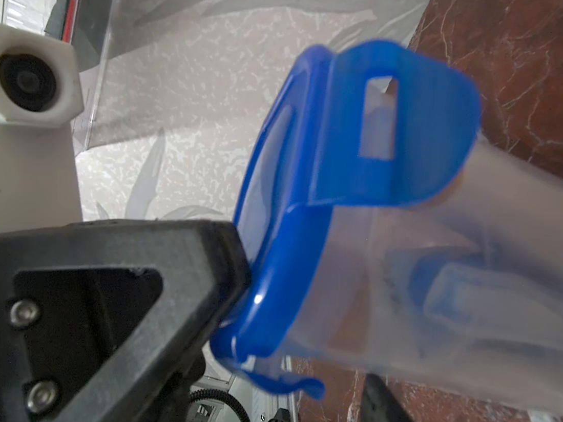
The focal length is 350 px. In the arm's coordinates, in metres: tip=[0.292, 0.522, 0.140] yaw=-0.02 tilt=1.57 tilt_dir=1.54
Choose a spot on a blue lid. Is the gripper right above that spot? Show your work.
Blue lid: pixel (310, 171)
Going straight down, the gripper lands at: (272, 386)
Error right in the picture ≈ 0.059 m
Error up in the picture ≈ -0.003 m
Picture right, in the arm's axes = (cos(yaw), sin(yaw)) = (cos(-0.02), sin(-0.02)) = (1.000, -0.020)
Picture up, in the arm's axes = (-sin(yaw), cos(yaw)) = (0.020, 1.000)
Move = error right × picture right + error up × picture up = 0.059 × (1.000, -0.020) + (-0.003) × (0.020, 1.000) = (0.059, -0.004) m
New position = tip + move = (0.292, 0.522) + (0.059, -0.004) = (0.351, 0.518) m
Length of the move = √(0.059² + (-0.004)²) = 0.059 m
Lined up (within 0.02 m)? 0.059 ≥ 0.02, so no
